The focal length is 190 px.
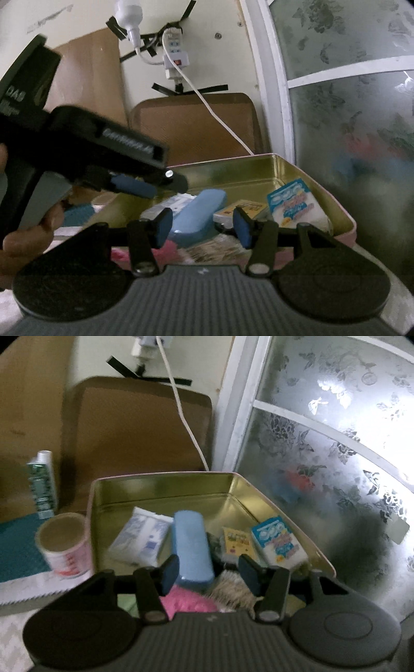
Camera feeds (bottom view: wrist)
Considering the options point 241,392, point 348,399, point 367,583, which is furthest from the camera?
point 241,392

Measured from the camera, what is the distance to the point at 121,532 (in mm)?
262

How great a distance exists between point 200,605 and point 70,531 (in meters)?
0.184

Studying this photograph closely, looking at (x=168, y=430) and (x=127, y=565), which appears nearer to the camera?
(x=127, y=565)

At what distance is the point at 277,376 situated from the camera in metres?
0.363

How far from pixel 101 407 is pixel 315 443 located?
1.452 ft

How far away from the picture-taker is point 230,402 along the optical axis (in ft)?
1.459

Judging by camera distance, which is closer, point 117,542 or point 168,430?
point 117,542

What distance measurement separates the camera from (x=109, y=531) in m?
0.270

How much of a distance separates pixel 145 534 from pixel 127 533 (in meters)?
0.027

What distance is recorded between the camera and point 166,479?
1.119 ft

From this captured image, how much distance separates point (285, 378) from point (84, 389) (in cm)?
43.5

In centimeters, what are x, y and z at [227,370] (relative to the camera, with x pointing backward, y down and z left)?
(-40.2, -37.6, -4.0)

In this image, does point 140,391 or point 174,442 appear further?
point 174,442

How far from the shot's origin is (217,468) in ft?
1.879

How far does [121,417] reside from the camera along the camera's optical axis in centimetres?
31.4

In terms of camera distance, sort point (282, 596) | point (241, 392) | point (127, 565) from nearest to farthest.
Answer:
1. point (282, 596)
2. point (127, 565)
3. point (241, 392)

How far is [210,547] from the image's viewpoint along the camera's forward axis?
270 millimetres

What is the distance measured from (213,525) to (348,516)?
11.46 inches

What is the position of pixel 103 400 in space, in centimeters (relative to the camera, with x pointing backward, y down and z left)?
(-27.4, -21.2, 20.6)

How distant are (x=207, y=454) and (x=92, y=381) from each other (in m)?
0.347

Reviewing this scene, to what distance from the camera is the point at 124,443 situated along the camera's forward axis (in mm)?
347

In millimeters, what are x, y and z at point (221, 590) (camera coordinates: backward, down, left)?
(-218, 93, -10)
